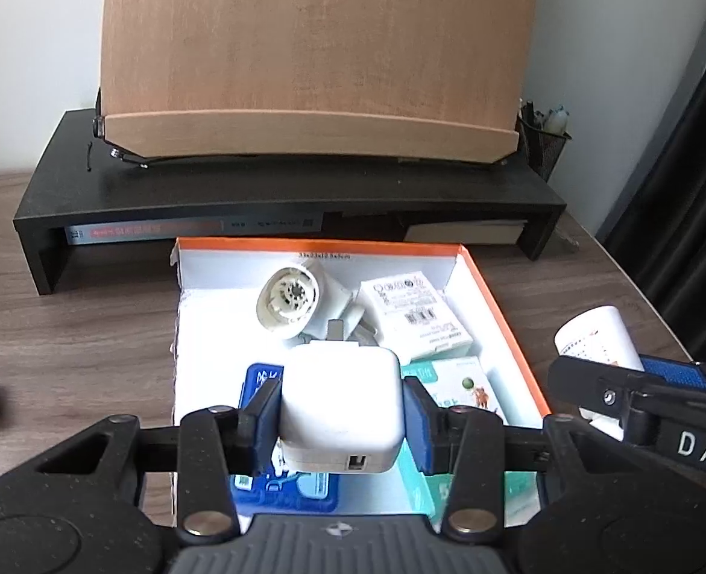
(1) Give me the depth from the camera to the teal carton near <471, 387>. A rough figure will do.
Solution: Somewhere near 11 in.
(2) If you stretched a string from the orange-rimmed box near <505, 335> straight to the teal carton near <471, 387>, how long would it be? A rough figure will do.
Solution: It comes to 2 in.
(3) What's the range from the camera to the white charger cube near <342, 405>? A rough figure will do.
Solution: Close to 5 in.
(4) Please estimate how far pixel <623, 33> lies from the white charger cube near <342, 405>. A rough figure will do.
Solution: 29 in
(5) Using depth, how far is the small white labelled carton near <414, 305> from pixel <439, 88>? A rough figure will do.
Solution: roughly 8 in
